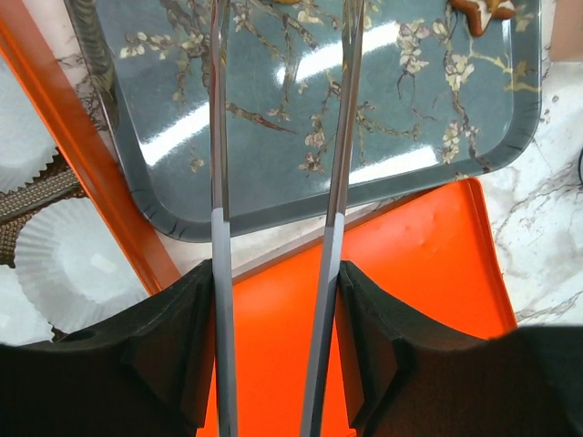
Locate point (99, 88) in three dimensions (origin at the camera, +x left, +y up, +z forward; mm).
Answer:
(119, 82, 216)

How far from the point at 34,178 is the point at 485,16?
12.36 inches

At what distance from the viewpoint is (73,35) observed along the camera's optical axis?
0.727 feet

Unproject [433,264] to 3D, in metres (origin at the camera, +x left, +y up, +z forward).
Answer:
(-0.119, -0.036, 0.307)

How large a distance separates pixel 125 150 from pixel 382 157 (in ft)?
0.596

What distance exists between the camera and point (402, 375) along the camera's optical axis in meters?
0.059

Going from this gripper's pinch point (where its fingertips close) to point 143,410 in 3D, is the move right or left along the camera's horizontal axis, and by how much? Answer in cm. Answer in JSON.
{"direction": "left", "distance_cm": 2.3}

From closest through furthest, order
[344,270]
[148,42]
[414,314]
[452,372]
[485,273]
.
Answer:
[452,372], [414,314], [344,270], [148,42], [485,273]

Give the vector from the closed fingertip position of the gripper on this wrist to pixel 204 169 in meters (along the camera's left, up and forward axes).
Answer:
(0.057, 0.056, 0.102)

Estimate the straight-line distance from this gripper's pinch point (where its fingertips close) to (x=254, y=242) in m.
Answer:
0.129

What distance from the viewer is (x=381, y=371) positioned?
0.239ft

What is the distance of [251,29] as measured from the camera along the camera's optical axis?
0.233 m

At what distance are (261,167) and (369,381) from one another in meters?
0.195

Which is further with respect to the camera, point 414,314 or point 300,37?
point 300,37

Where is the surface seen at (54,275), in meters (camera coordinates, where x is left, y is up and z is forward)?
(0.167, -0.037, 0.246)

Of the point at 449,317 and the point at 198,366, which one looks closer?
the point at 198,366

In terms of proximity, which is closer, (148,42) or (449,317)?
(148,42)

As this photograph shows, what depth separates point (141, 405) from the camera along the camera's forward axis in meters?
0.069

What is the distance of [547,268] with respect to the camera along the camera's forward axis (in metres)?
0.332

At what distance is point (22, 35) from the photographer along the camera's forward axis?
0.191 meters

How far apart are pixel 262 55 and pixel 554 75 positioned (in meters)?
0.236

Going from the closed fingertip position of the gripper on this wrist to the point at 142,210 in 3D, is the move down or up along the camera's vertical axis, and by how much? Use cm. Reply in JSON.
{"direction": "up", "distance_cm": 2.7}

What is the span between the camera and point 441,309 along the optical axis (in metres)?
0.320

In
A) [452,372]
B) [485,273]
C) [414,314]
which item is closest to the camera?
[452,372]

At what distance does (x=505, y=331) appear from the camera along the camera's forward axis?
1.105 ft

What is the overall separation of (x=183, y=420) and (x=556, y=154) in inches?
13.68

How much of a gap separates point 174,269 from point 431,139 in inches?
8.61
